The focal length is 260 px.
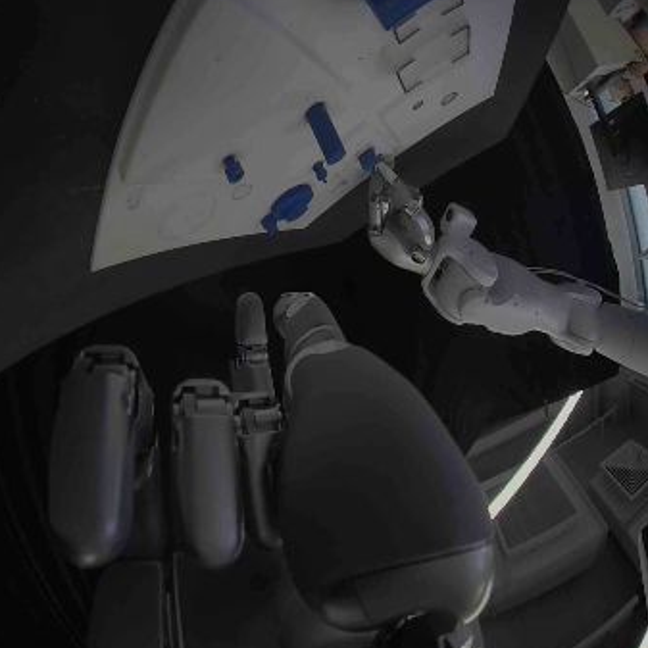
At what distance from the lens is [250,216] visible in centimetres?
32.3

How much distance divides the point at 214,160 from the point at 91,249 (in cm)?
13.1

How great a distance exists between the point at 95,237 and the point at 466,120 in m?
0.525

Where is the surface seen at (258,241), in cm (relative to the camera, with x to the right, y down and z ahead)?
(-11.2, -11.8, 43.8)

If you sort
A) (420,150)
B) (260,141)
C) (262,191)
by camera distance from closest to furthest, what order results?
(260,141), (262,191), (420,150)

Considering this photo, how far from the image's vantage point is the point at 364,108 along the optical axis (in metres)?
0.226

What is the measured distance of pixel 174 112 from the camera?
10.9cm

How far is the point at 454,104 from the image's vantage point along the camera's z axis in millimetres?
279

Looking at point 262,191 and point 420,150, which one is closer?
point 262,191

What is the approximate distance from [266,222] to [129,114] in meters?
0.247

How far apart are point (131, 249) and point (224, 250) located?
0.186 meters

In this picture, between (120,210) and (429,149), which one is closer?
(120,210)

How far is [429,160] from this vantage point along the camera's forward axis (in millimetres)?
502

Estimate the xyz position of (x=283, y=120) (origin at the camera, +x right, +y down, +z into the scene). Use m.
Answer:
(-0.028, -0.122, 0.171)

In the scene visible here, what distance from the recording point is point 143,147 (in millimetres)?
113

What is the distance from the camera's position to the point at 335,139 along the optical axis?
0.178m

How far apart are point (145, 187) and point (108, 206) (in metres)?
0.030

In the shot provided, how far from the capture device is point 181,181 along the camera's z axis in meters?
0.161

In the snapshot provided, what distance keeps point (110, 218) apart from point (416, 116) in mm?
331

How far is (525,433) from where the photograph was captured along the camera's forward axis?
2.187 m

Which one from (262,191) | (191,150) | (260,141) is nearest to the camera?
(191,150)

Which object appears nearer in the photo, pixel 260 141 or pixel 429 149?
pixel 260 141

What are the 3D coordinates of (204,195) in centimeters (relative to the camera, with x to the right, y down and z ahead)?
(-11.0, -10.0, 21.9)
